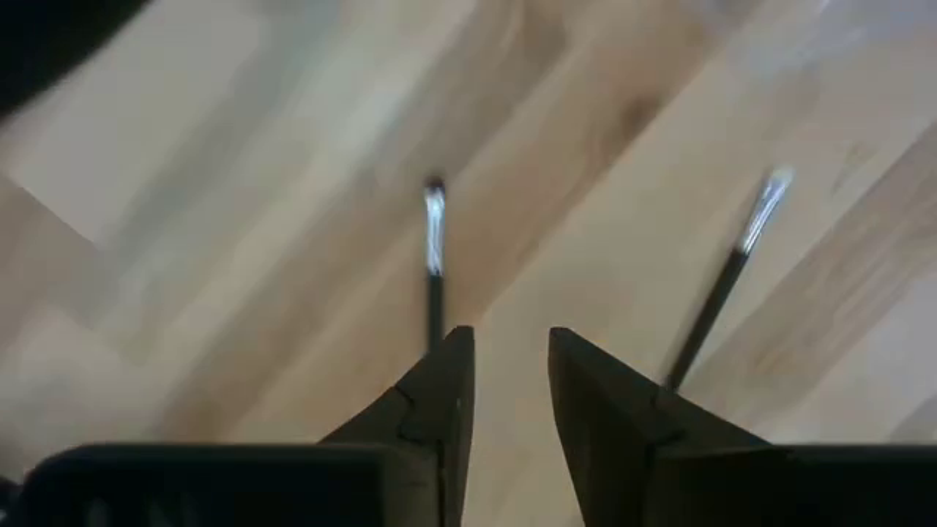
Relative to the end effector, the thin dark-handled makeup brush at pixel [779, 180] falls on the right.
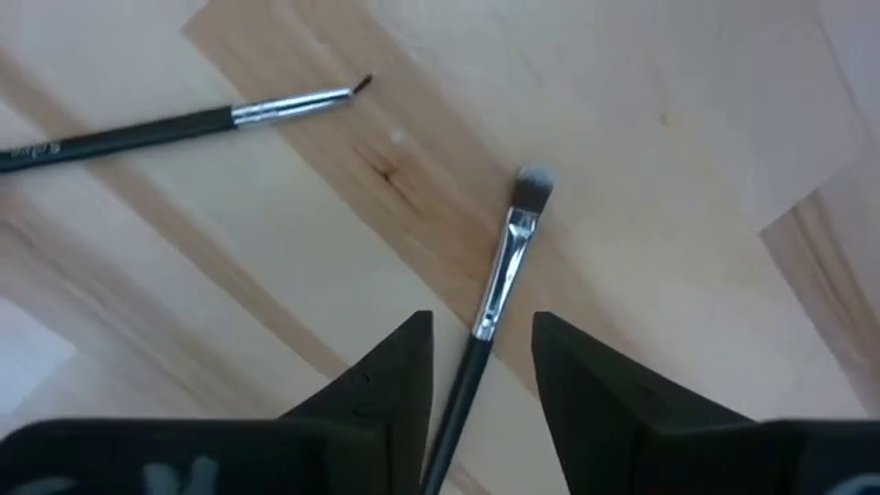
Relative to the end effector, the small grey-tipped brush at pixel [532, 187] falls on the right.
